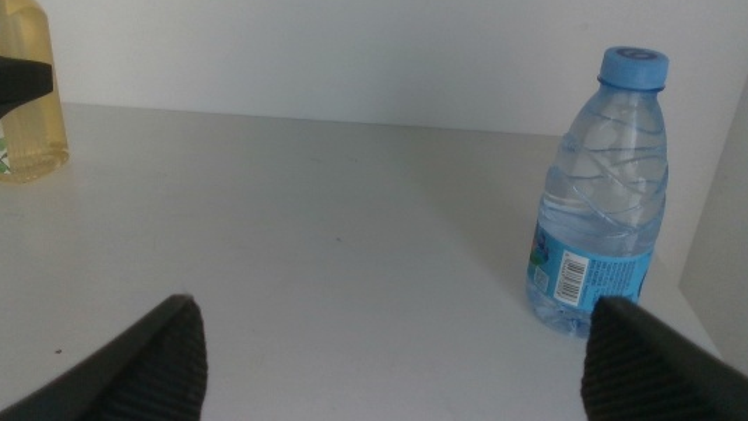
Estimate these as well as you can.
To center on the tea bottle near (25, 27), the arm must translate left.
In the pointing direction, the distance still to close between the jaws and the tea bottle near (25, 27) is 36.3cm.
